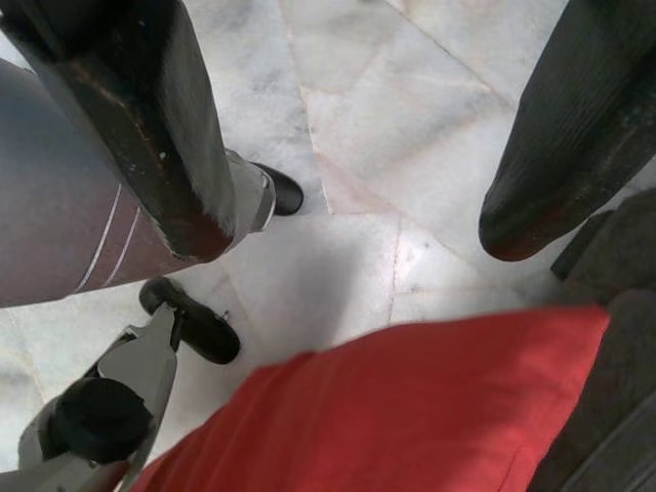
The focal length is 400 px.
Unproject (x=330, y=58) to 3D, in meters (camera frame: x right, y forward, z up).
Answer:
(0.000, 0.637, 0.303)

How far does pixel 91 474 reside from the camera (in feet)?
1.081

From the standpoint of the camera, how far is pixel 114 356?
425 mm

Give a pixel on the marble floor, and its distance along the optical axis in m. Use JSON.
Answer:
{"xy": [411, 154], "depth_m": 0.656}

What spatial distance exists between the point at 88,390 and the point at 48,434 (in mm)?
43

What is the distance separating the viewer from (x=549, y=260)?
0.686 m

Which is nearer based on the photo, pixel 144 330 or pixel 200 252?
pixel 200 252

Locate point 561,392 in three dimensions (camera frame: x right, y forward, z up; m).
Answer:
(0.120, 0.208, -0.074)

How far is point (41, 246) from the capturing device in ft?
0.417

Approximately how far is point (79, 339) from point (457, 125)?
70.7cm

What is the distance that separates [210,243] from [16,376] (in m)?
0.770

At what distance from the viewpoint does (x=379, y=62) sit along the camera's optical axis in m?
0.643

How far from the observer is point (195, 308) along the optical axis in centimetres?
62.5

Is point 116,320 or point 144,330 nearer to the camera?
point 144,330

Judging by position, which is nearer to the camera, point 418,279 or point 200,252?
point 200,252

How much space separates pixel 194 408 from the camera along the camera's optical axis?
668 mm

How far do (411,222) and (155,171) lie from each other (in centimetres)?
62.4

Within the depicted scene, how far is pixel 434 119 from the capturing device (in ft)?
2.150
